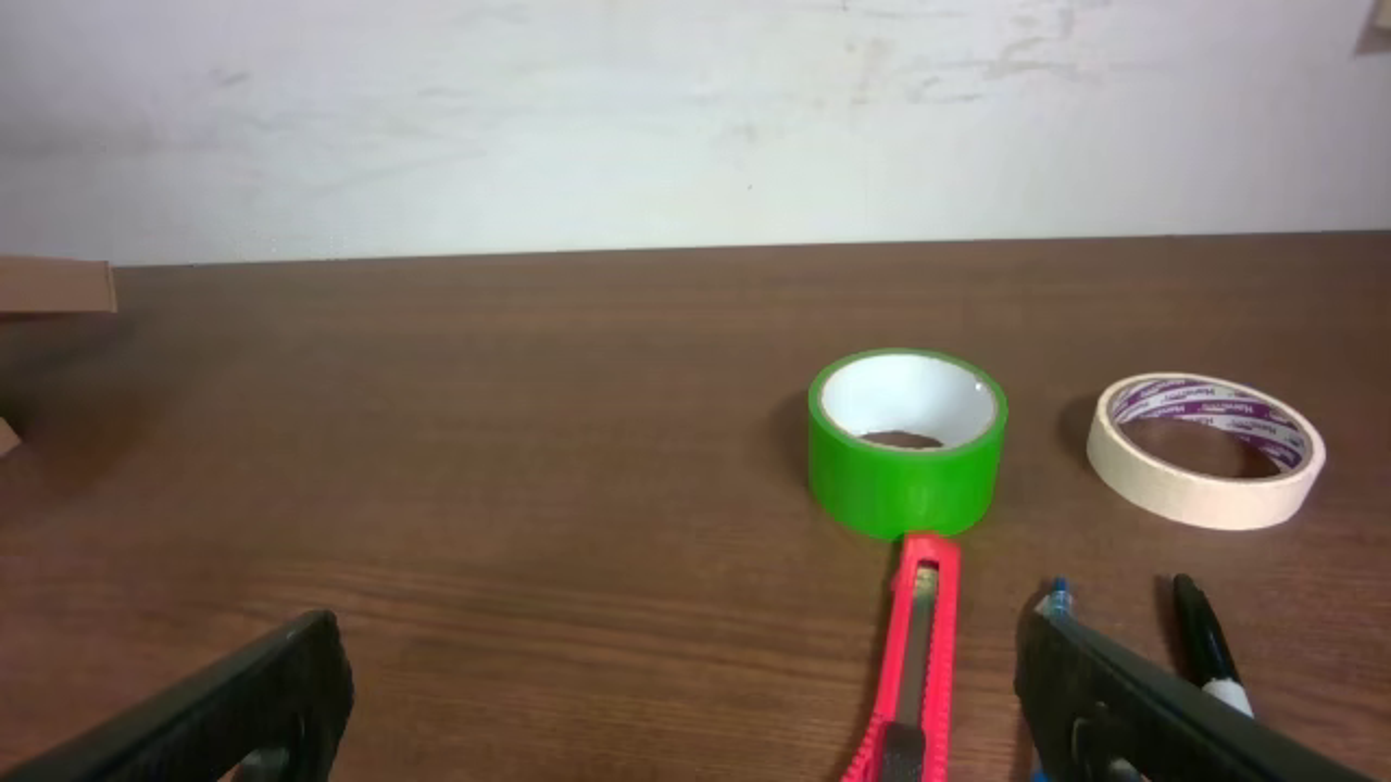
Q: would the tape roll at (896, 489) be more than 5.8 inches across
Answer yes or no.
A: no
